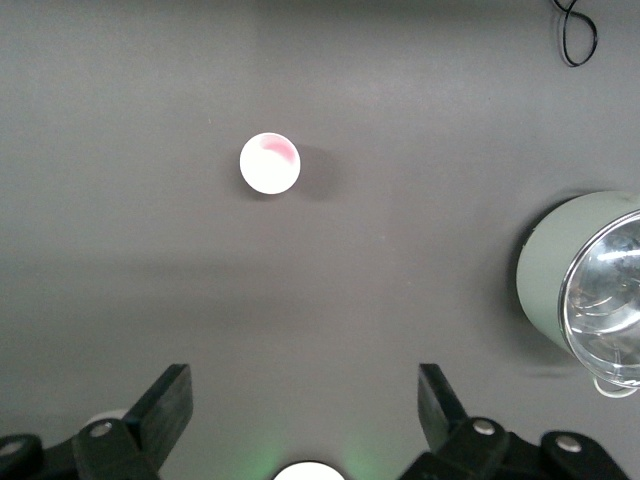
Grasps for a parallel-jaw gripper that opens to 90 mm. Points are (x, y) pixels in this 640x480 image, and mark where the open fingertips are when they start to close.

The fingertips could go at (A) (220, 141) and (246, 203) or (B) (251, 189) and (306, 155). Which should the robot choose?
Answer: B

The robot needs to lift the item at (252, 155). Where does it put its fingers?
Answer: [[264, 131], [284, 193]]

